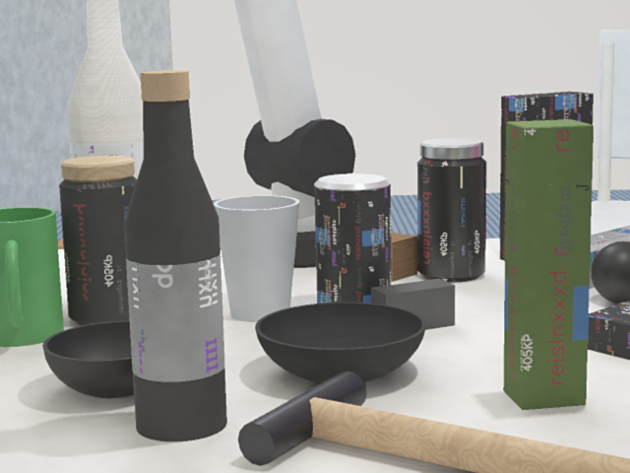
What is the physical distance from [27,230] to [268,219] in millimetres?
199

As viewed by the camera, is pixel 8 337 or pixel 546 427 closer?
pixel 546 427

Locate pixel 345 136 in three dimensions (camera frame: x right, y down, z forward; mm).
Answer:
(32, -106, 1186)

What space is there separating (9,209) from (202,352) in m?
0.340

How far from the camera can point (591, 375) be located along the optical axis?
32.23 inches

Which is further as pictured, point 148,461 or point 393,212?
point 393,212

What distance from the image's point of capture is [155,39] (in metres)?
6.009

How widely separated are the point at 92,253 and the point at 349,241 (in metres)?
0.220

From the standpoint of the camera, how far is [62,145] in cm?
530.3

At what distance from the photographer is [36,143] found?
5122 millimetres

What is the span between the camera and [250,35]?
1138 millimetres

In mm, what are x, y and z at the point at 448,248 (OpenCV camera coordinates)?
(130, 12, 1091)

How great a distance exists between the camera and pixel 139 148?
3.390ft

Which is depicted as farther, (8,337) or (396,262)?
(396,262)

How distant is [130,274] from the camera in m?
0.704

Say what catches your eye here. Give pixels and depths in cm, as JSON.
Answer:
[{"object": "bottle", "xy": [174, 276], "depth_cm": 69.0}, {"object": "bowl", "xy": [340, 334], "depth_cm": 88.4}]

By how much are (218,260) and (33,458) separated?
0.545ft

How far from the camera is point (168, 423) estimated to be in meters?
0.709
